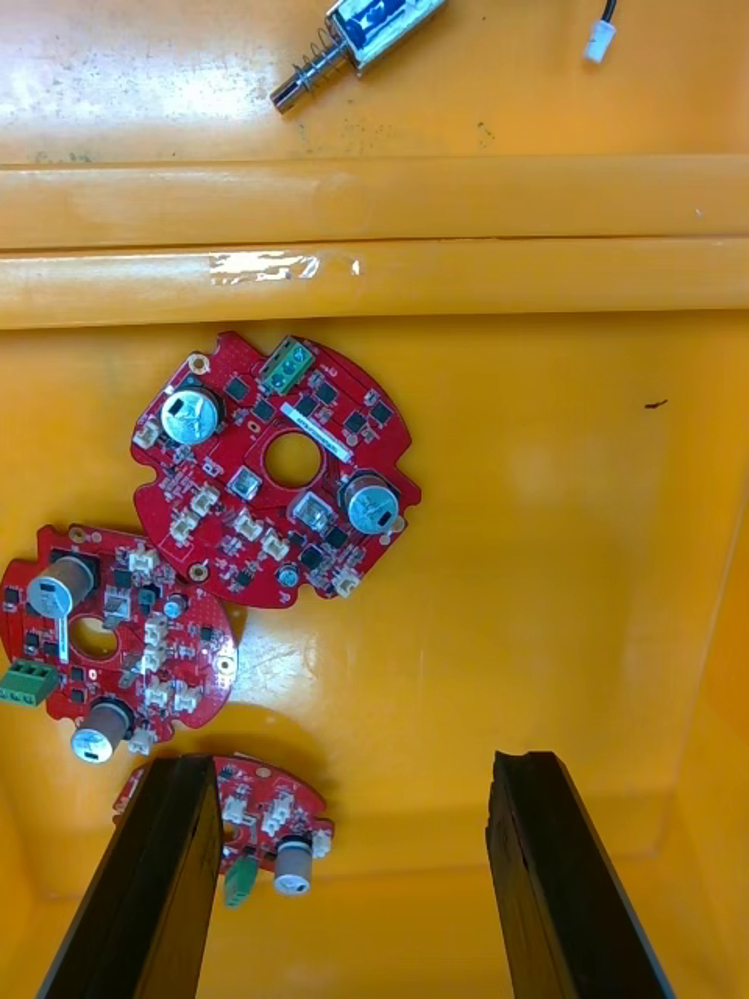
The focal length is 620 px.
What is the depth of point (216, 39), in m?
0.16
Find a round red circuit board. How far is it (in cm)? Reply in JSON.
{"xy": [219, 511], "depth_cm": 20.3}
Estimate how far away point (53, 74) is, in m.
0.17
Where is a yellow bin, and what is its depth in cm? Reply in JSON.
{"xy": [526, 261], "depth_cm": 12.9}
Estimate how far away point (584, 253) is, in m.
0.13
